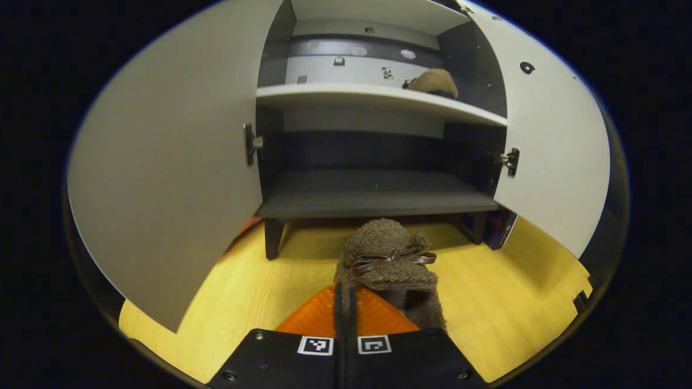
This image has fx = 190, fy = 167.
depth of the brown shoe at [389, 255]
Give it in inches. 5.9 in
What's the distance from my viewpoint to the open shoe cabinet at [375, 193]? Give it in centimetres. 33.9 cm
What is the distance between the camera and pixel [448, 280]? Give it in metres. 0.279 m
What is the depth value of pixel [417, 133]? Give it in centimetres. 50.4 cm
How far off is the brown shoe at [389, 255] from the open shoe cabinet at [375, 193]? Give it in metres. 0.199 m
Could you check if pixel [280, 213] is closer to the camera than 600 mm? Yes
